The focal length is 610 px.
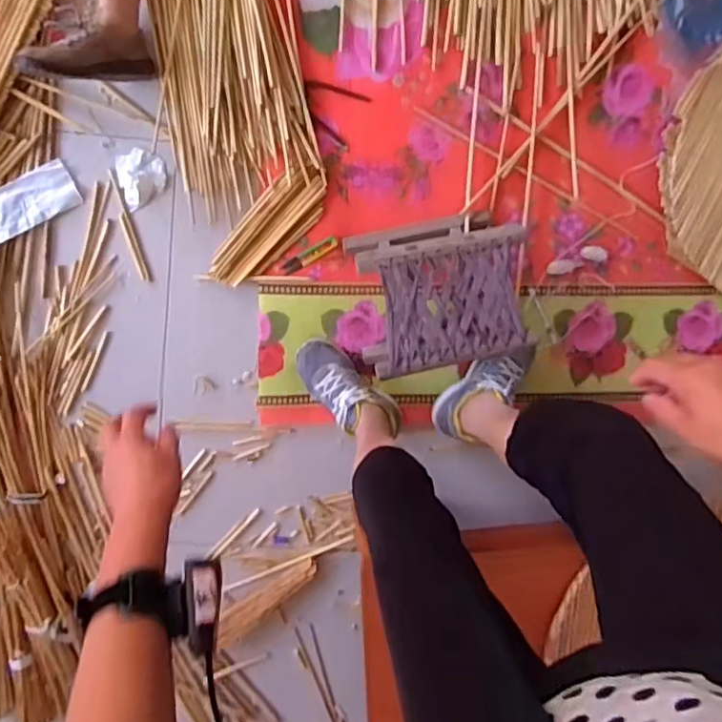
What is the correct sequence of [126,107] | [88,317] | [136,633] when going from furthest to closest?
1. [88,317]
2. [126,107]
3. [136,633]

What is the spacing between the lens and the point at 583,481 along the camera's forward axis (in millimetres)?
742

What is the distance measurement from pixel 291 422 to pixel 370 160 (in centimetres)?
52.5

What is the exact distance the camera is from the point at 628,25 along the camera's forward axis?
1.036m

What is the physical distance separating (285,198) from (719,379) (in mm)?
764

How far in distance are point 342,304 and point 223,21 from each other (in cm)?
54.9

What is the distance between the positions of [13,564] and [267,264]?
29.50 inches

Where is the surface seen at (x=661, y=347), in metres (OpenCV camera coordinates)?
(0.585, -0.037, 1.263)

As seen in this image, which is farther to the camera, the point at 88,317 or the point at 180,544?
the point at 180,544

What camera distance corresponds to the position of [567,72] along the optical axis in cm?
106.0

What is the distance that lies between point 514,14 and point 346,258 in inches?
20.85

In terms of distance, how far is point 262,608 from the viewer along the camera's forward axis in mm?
1301

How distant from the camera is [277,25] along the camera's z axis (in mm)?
963

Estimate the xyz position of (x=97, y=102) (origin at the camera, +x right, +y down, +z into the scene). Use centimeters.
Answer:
(-46.4, -45.3, 97.2)

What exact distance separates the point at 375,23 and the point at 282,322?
57.0cm

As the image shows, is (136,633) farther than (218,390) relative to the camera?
No

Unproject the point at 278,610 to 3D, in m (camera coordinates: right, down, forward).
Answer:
(-0.176, 0.492, 1.327)

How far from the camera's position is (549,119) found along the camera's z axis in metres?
1.074

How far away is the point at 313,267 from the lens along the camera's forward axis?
1114mm

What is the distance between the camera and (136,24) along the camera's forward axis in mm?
909

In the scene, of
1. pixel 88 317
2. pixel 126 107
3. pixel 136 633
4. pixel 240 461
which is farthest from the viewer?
pixel 240 461

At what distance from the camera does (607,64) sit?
1066 mm
